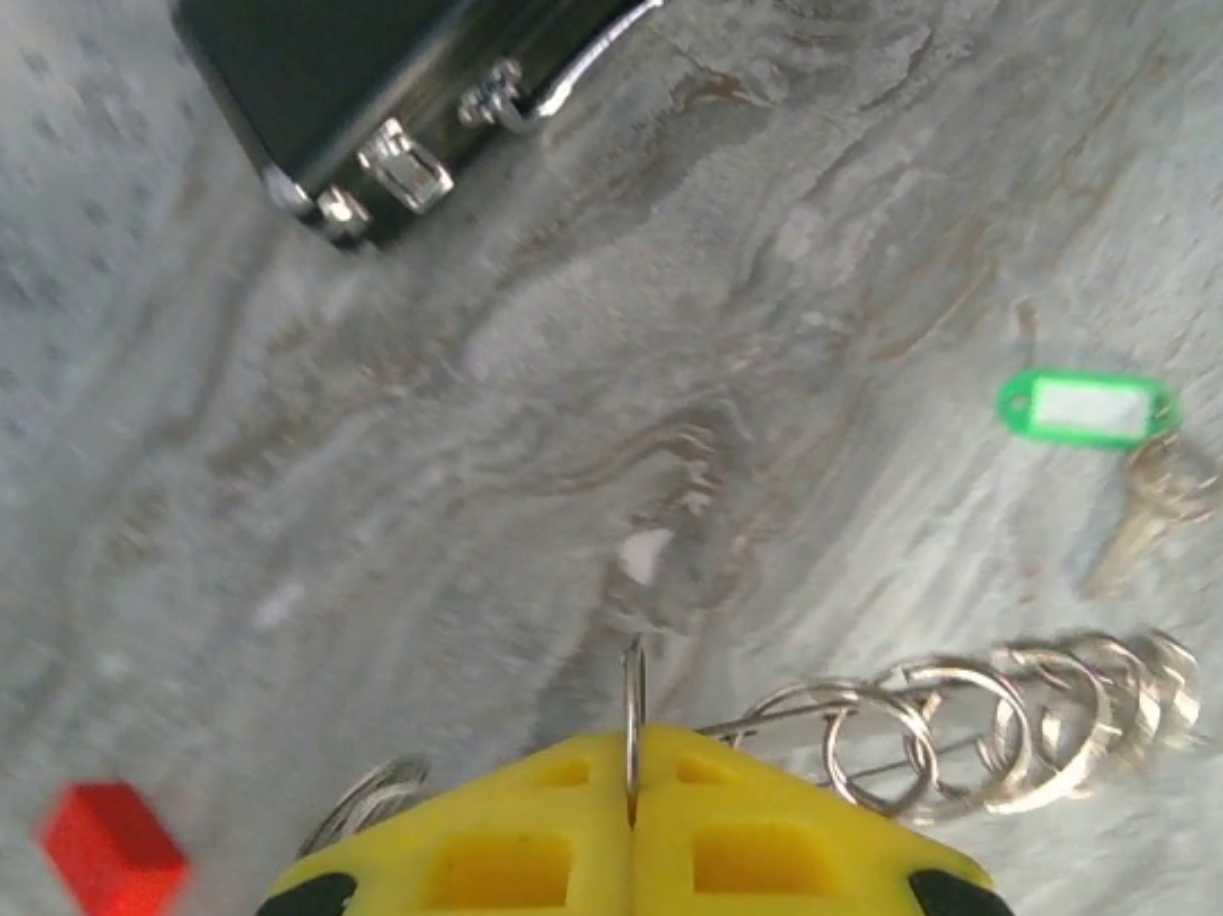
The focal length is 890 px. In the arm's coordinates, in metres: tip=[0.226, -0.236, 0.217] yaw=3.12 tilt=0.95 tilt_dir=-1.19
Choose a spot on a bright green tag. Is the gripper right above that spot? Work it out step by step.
Bright green tag: pixel (1057, 407)
Going straight down, the gripper lands at: (962, 806)
Offset right in the picture ≈ 0.045 m
Offset up in the picture ≈ 0.114 m
Picture right, in the arm's axes = (cos(yaw), sin(yaw)) = (cos(3.12), sin(3.12)) = (-1.000, 0.022)
Picture up, in the arm's axes = (-sin(yaw), cos(yaw)) = (-0.022, -1.000)
Move = offset right × picture right + offset up × picture up = 0.045 × (-1.000, 0.022) + 0.114 × (-0.022, -1.000) = (-0.048, -0.113) m
New position = tip + move = (0.226, -0.236) + (-0.048, -0.113) = (0.178, -0.349) m
Distance to move = √((-0.048)² + (-0.113)²) = 0.123 m
Lined up (within 0.02 m)? 0.123 ≥ 0.02, so no
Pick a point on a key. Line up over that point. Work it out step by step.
Key: pixel (1172, 479)
Going straight down, the gripper lands at: (962, 806)
Offset right in the picture ≈ 0.070 m
Offset up in the picture ≈ 0.087 m
Picture right, in the arm's axes = (cos(yaw), sin(yaw)) = (cos(3.12), sin(3.12)) = (-1.000, 0.022)
Picture up, in the arm's axes = (-sin(yaw), cos(yaw)) = (-0.022, -1.000)
Move = offset right × picture right + offset up × picture up = 0.070 × (-1.000, 0.022) + 0.087 × (-0.022, -1.000) = (-0.072, -0.085) m
New position = tip + move = (0.226, -0.236) + (-0.072, -0.085) = (0.154, -0.321) m
Distance to move = √((-0.072)² + (-0.085)²) = 0.111 m
Already lined up (within 0.02 m)? 0.111 ≥ 0.02, so no
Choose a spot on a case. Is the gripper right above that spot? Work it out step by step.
Case: pixel (368, 41)
Going straight down, the gripper lands at: (962, 806)
Offset right in the picture ≈ -0.184 m
Offset up in the picture ≈ 0.307 m
Picture right, in the arm's axes = (cos(yaw), sin(yaw)) = (cos(3.12), sin(3.12)) = (-1.000, 0.022)
Picture up, in the arm's axes = (-sin(yaw), cos(yaw)) = (-0.022, -1.000)
Move = offset right × picture right + offset up × picture up = -0.184 × (-1.000, 0.022) + 0.307 × (-0.022, -1.000) = (0.177, -0.311) m
New position = tip + move = (0.226, -0.236) + (0.177, -0.311) = (0.403, -0.547) m
Distance to move = √(0.177² + (-0.311)²) = 0.358 m
Lined up (within 0.02 m)? 0.358 ≥ 0.02, so no
